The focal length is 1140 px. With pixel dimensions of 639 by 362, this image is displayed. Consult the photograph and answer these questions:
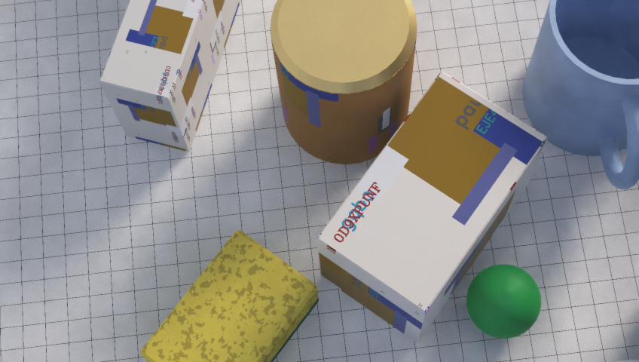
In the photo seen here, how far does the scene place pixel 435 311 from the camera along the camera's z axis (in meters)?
0.609

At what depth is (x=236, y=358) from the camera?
0.596m

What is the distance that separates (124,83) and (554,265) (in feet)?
0.844

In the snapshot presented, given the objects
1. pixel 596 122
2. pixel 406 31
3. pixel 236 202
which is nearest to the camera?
pixel 406 31

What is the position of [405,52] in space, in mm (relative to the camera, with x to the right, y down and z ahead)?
(43, -64, 565)

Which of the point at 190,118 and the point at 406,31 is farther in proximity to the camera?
the point at 190,118

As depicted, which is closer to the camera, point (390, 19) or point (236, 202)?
point (390, 19)

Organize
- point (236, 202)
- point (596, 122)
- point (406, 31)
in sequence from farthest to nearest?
1. point (236, 202)
2. point (596, 122)
3. point (406, 31)

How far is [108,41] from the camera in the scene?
693 mm

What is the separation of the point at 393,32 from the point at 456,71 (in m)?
0.121

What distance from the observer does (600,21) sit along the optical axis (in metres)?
0.660

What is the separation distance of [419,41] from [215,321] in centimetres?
21.3

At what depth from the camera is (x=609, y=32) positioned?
66.9 centimetres

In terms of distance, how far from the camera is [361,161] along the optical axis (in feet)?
2.154

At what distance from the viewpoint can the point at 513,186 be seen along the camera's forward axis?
1.887 ft

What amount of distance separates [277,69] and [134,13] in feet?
0.283

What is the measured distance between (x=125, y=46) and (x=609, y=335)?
1.003 ft

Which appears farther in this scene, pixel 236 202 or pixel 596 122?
pixel 236 202

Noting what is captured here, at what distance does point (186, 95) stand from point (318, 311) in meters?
0.140

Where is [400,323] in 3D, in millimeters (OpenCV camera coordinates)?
(43, 77, 611)

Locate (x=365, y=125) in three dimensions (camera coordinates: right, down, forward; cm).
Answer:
(2.5, -2.9, 60.6)

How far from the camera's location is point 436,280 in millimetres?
560

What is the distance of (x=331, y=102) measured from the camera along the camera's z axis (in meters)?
0.573
